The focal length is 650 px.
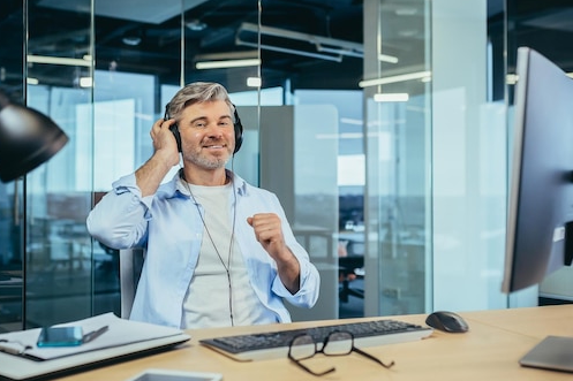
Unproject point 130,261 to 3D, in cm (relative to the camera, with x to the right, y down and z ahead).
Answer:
(-49, 22, 202)

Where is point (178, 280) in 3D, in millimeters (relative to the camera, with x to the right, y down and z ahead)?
(-336, 279, 2001)

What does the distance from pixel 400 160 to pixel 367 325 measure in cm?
322

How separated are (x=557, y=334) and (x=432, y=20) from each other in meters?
3.37

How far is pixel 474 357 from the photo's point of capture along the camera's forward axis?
135 cm

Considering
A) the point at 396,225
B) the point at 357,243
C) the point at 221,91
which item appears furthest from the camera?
the point at 357,243

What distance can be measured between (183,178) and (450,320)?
3.64 ft

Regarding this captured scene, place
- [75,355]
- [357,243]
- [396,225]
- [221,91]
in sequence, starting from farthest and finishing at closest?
[357,243] > [396,225] > [221,91] > [75,355]

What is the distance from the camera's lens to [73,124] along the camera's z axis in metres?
3.04

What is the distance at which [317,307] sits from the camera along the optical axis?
4793 millimetres

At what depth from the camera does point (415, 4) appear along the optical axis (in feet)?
14.8

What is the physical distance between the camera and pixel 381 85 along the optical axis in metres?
4.62

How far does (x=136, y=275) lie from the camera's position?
2.04m

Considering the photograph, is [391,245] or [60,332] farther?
[391,245]

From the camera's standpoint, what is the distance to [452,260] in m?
4.64

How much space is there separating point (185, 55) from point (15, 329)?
78.9 inches

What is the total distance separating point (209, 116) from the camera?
2.26m

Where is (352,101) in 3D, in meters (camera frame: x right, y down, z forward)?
(0.82, -1.10, 8.04)

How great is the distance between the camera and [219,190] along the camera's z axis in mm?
2278

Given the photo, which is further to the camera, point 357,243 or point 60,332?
point 357,243

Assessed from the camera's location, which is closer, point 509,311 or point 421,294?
point 509,311

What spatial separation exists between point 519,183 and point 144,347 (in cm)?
77

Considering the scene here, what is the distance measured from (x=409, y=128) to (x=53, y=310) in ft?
8.76
